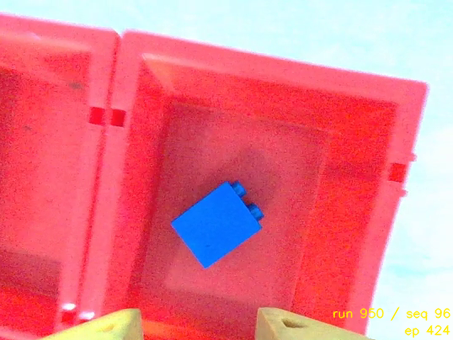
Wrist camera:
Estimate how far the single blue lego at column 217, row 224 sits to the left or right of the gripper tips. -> Right: 0.011 m
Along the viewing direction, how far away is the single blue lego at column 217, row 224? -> About 0.177 m
